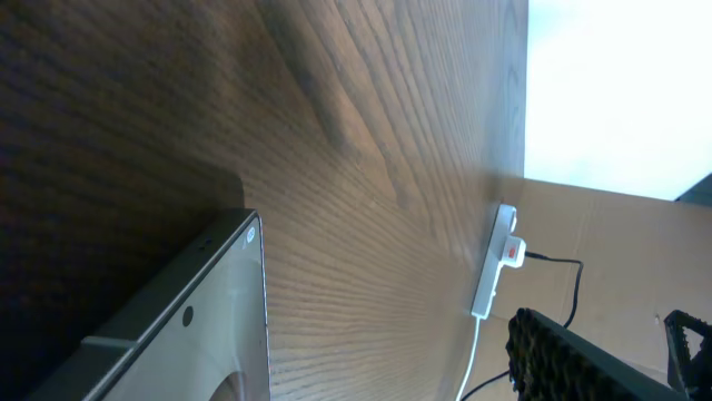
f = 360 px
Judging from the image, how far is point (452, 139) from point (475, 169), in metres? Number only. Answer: 0.112
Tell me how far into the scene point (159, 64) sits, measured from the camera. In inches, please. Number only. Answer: 2.8
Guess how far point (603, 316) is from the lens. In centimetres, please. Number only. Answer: 88.2
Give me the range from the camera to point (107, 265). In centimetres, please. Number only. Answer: 7.1
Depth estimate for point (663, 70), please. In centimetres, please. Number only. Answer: 51.2
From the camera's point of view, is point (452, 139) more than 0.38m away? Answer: No.
